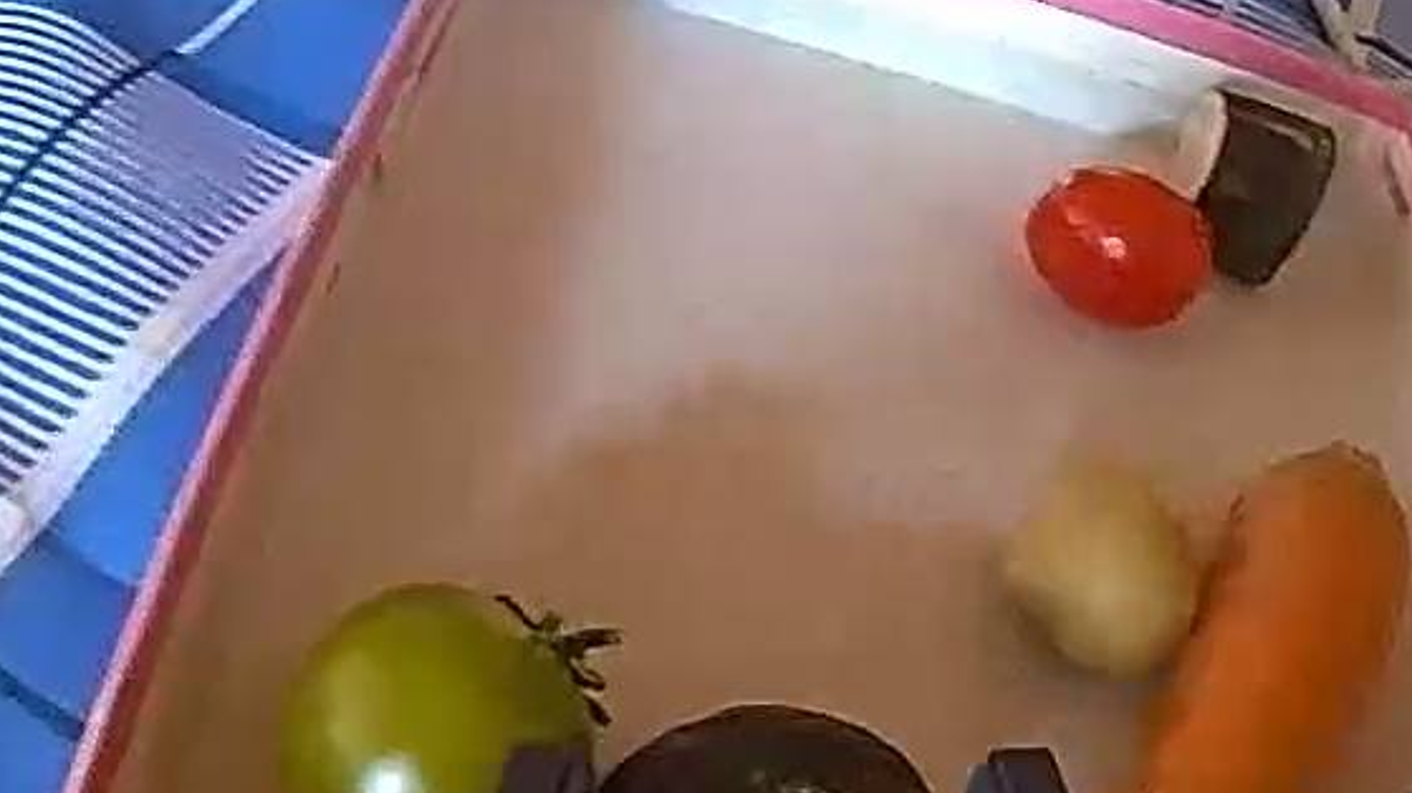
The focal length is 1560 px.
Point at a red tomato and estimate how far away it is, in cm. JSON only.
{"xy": [1117, 246], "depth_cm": 25.3}
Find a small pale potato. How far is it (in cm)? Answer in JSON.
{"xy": [1105, 561], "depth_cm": 20.7}
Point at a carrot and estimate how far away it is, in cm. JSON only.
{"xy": [1269, 670], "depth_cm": 19.5}
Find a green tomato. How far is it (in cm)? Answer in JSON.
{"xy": [423, 721], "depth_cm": 15.1}
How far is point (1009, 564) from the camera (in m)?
0.22
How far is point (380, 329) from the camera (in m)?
0.22
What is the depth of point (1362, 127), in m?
0.29
